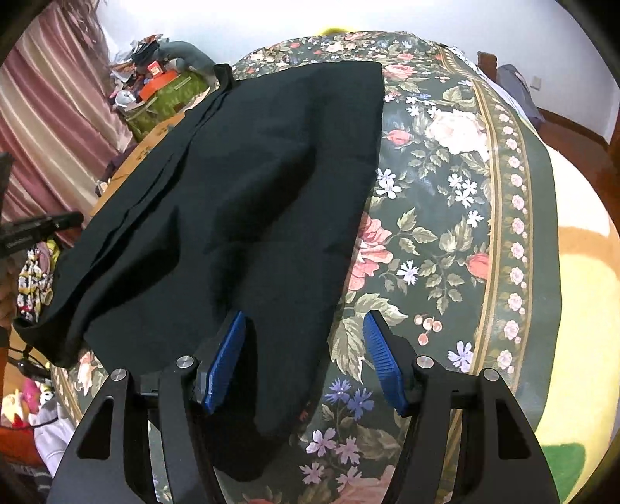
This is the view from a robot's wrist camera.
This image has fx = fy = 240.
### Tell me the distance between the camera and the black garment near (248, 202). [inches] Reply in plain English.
Its depth is about 5.9 inches.

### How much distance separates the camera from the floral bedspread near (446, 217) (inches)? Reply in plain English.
It's about 5.7 inches away.

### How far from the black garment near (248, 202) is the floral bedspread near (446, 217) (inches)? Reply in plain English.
~5.3 inches

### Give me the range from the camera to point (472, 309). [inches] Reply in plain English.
Somewhere near 4.6 inches.

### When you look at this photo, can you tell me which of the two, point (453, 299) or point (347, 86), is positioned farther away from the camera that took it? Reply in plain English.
Probably point (347, 86).

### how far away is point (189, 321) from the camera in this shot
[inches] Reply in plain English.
Maybe 5.1 inches.

